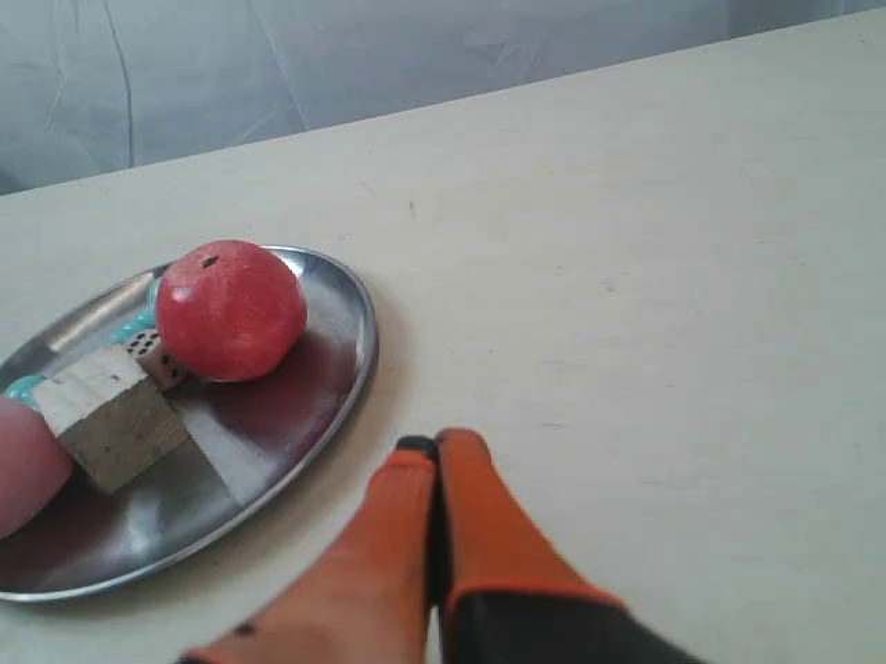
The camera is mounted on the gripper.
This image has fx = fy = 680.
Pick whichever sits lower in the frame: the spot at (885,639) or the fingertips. The spot at (885,639).
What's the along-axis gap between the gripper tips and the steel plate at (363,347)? 10.5 in.
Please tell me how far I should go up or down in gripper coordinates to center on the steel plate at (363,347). 3.6 in down.
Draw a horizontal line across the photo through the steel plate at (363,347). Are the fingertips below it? Yes.
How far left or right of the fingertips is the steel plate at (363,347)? 1.7 in to the left.
